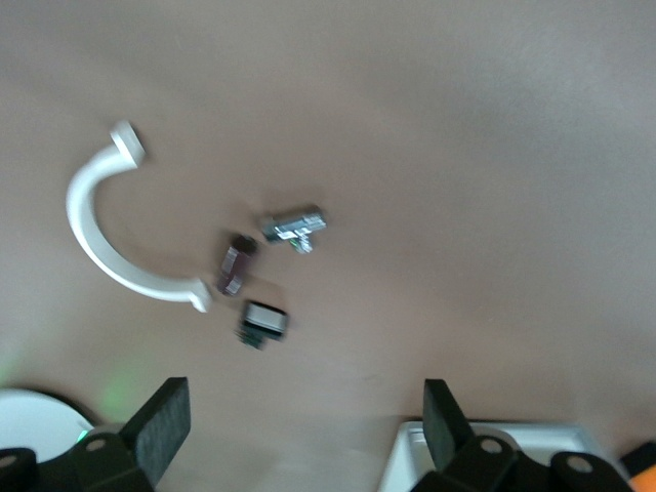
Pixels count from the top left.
does the camera sit more than 20 centimetres from the spot at pixel (x=71, y=104)
Answer: Yes.
What's the as-the-crow-flies distance from the spot at pixel (x=71, y=104) to the spot at pixel (x=379, y=413), in cm? Number only.
Answer: 53.0
the spot at pixel (x=230, y=124) further than 17 centimetres from cam
Answer: Yes.
Estimate depth: the spot at pixel (x=240, y=129). Use cm. Number only.
Answer: 33.9
what depth is the spot at pixel (x=551, y=473) at
Use cm. Number only.
Answer: 9.7
How much more remote from the camera is the spot at pixel (x=379, y=413) than the spot at pixel (x=162, y=64), in cm? Number only.
Answer: 27.6
What depth does the camera see the spot at pixel (x=79, y=169) at, in cm? Number only.
Answer: 36.0
Not the pixel distance, the real one: how far is the spot at pixel (x=230, y=124) from the spot at pixel (x=79, y=169), in cm? Number only.
Answer: 15.0
